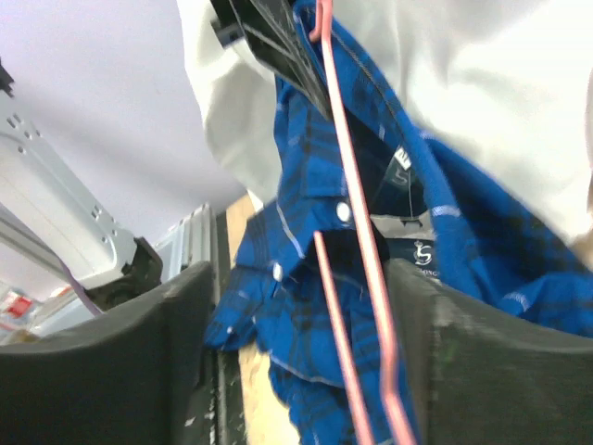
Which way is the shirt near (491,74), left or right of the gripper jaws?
right
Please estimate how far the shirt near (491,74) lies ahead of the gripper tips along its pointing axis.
roughly 24.3 cm
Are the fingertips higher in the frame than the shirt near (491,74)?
no
